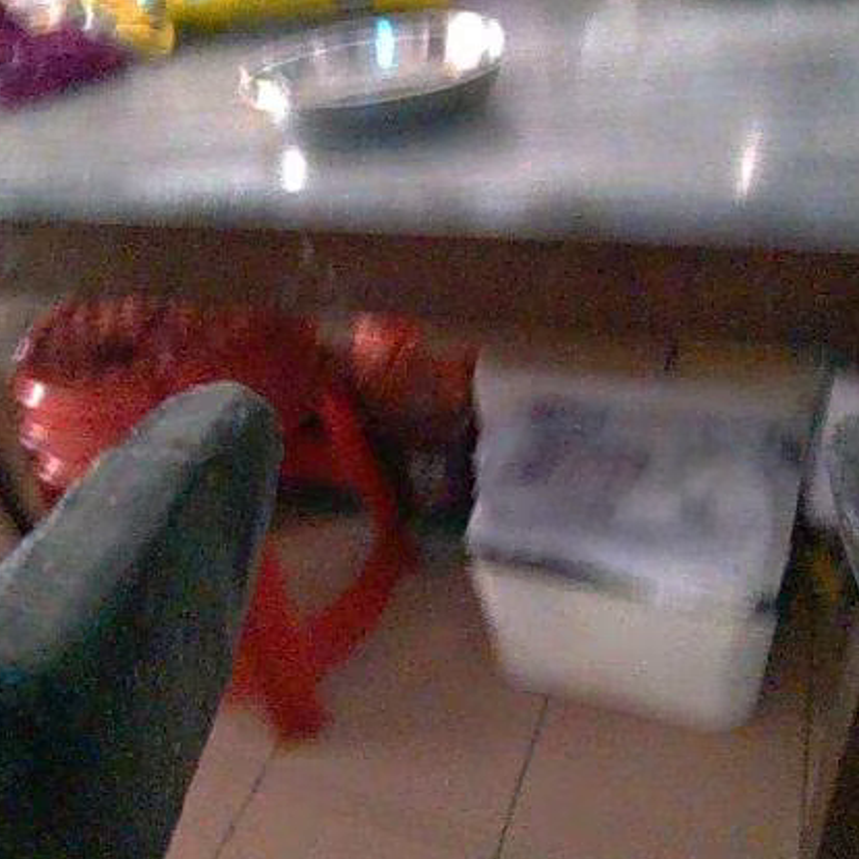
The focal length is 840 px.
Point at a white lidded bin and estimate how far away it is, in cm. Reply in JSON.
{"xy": [629, 542], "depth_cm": 81.4}
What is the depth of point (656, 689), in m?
0.930
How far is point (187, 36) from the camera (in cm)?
70.1
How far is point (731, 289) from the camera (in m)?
0.370
